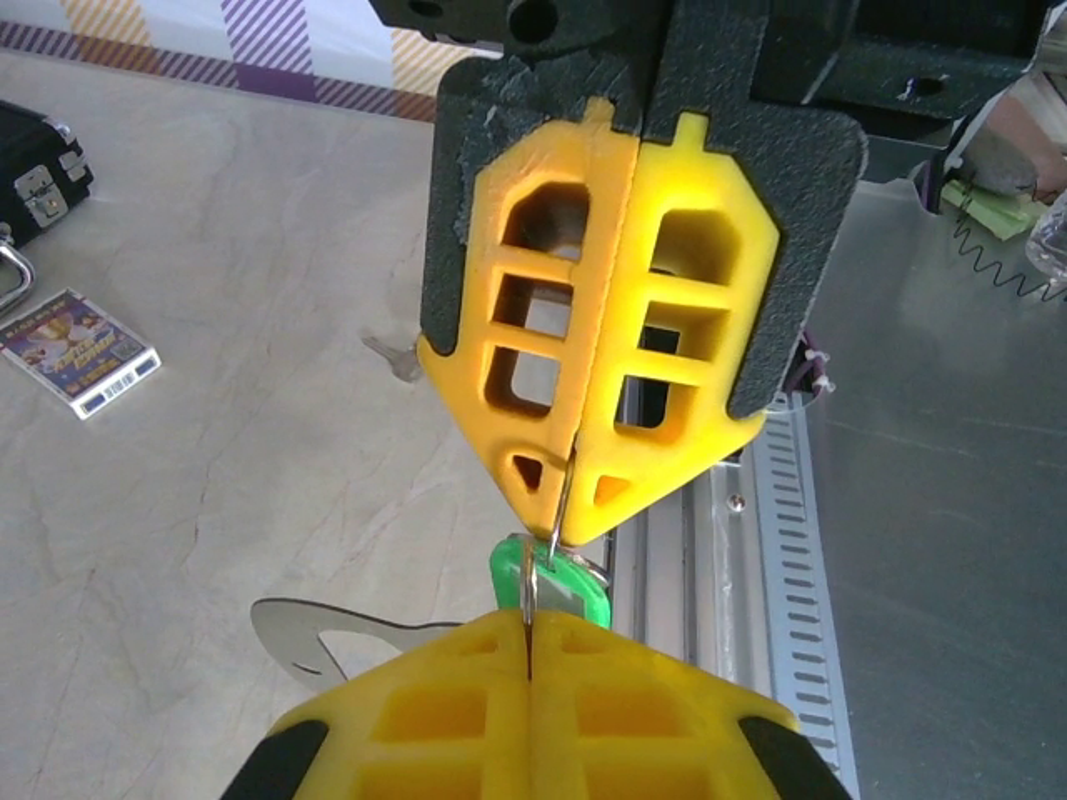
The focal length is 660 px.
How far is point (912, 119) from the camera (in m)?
0.10
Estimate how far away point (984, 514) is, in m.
0.44
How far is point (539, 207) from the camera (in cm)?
9.0
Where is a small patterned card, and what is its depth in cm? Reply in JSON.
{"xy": [72, 345], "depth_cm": 41.9}
